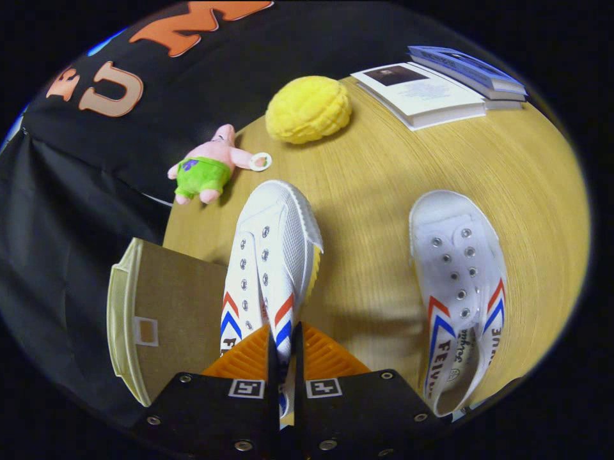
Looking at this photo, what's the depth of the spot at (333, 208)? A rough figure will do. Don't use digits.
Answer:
two hundred ninety-four millimetres
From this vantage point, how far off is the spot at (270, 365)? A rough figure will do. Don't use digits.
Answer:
eighty-one millimetres
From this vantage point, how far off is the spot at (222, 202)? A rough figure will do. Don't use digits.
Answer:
four hundred seventy millimetres
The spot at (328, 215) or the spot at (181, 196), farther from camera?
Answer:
the spot at (181, 196)
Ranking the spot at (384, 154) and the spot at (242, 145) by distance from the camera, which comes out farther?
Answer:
the spot at (242, 145)
